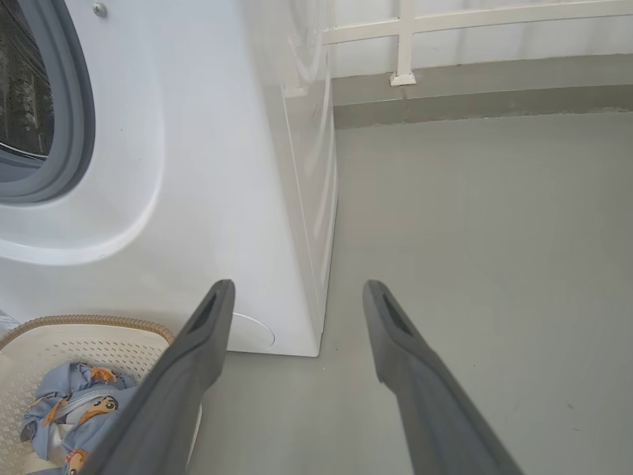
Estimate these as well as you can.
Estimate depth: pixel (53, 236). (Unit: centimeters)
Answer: around 33.5 cm
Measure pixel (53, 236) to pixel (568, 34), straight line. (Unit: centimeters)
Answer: around 126.3 cm
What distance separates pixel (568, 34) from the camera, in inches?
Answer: around 35.5 in
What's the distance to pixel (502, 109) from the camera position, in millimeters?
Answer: around 880 mm
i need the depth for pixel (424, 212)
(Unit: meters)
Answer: around 0.657 m
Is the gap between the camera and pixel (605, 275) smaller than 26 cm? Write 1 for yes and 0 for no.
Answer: 0
